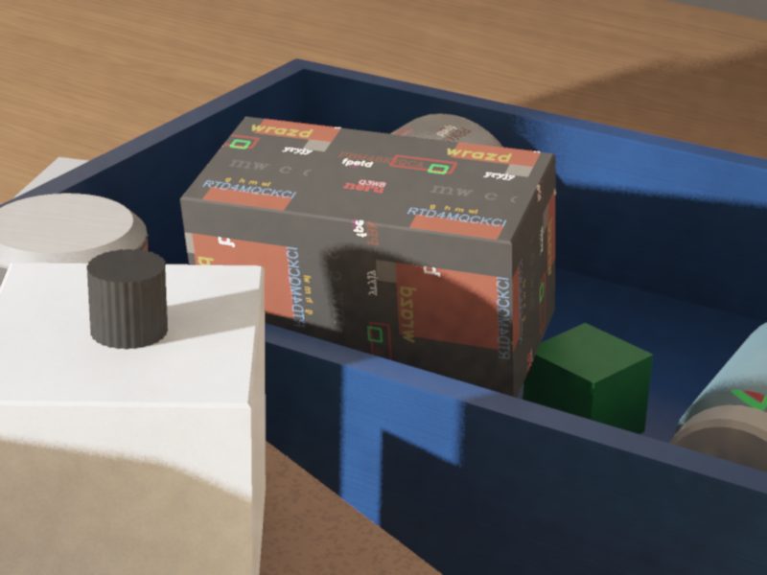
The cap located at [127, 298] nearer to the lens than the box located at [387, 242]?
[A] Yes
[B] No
A
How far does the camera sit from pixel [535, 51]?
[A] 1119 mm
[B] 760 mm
A
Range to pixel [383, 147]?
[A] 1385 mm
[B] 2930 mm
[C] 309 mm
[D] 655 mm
D
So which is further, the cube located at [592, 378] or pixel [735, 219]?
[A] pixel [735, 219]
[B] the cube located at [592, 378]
A
